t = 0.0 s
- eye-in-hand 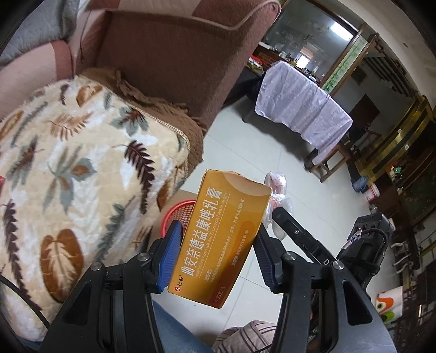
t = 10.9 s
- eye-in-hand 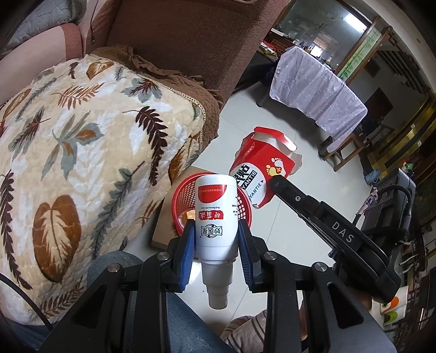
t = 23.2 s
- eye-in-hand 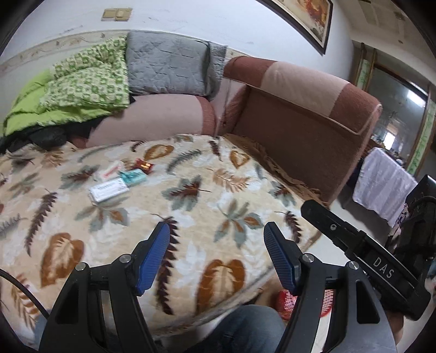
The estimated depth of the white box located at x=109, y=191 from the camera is 38.8 cm.
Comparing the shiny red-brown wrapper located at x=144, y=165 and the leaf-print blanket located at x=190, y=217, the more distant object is the shiny red-brown wrapper.
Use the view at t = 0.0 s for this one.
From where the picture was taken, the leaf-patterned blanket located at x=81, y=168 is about 27.9 cm away.
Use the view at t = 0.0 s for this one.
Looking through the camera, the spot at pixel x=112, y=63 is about 51.3 cm away.
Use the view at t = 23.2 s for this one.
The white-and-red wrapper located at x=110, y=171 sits 44.0 cm from the camera.
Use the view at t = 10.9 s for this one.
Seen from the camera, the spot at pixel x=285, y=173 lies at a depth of 17.8 cm.
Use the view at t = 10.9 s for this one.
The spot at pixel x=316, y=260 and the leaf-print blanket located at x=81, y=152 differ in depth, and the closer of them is the leaf-print blanket located at x=81, y=152.
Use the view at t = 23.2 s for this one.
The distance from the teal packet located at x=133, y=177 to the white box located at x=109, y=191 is 9.9 cm.
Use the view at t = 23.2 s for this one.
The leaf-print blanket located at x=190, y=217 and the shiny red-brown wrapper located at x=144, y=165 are 24.7 cm apart.
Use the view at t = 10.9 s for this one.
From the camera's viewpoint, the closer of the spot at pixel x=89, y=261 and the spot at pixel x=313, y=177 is the spot at pixel x=89, y=261.
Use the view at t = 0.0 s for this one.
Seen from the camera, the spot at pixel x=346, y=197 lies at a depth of 185.1 cm.
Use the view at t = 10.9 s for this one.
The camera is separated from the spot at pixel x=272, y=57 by 160.3 cm.
